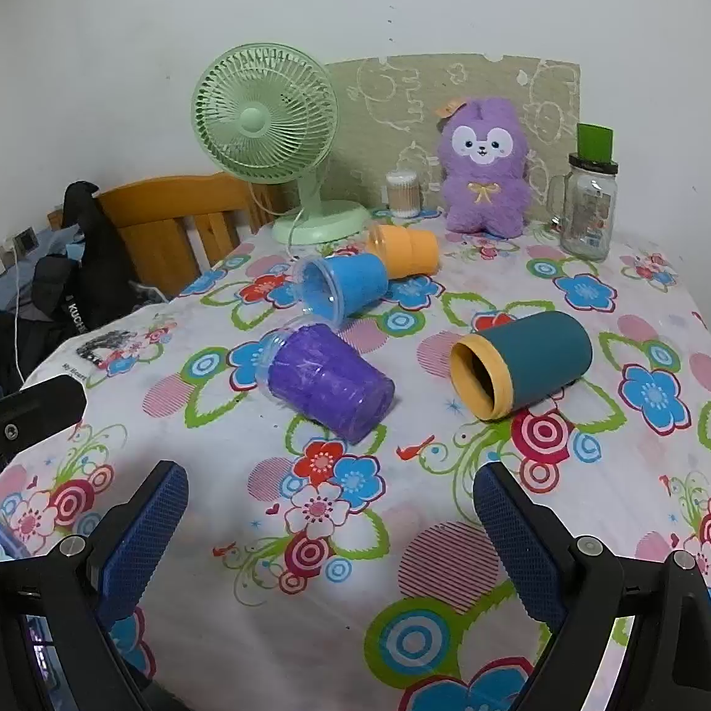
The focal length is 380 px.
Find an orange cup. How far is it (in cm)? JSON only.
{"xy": [405, 252], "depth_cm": 40.5}
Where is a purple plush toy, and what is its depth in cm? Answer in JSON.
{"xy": [483, 167], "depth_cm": 45.9}
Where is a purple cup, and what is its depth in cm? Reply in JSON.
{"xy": [329, 381], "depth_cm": 25.0}
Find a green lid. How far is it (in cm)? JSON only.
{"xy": [595, 142], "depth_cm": 33.2}
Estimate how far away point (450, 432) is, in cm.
26.7
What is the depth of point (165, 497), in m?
0.098
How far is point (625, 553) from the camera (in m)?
0.160
